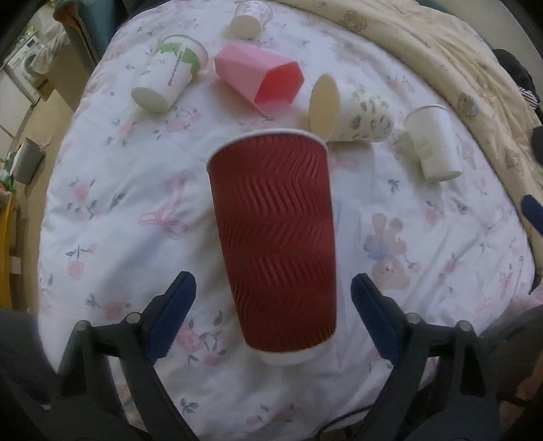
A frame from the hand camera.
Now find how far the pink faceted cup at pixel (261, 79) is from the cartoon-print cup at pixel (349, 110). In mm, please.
82 mm
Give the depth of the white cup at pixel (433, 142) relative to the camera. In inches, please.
About 6.8 in.
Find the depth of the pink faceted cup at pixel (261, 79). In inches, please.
6.2 in.
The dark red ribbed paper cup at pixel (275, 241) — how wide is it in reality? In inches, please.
Probably around 2.6 in.
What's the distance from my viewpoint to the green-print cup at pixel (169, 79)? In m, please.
I'd estimate 0.159 m.
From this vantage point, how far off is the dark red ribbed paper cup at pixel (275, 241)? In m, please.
Its depth is about 0.102 m.
